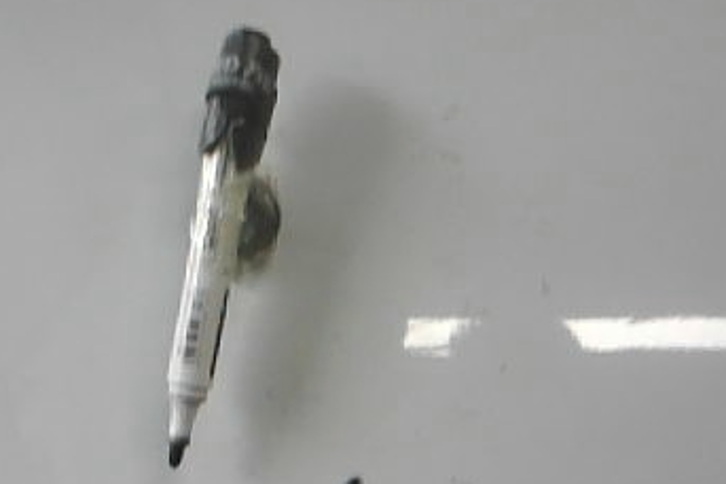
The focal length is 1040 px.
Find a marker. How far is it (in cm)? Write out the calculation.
Position in the image: (242, 87)
Opposite edges: (201, 401), (252, 31)
Span in the image = √((252 - 201)² + (401 - 31)²) = 373 px
Physical span ≈ 11.5 cm
Depth = focal length · physical span / span in the image = 1040 · 11.5 / 373 = 32.1 cm
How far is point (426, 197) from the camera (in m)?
0.350
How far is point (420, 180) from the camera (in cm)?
35.1
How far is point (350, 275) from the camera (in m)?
0.350
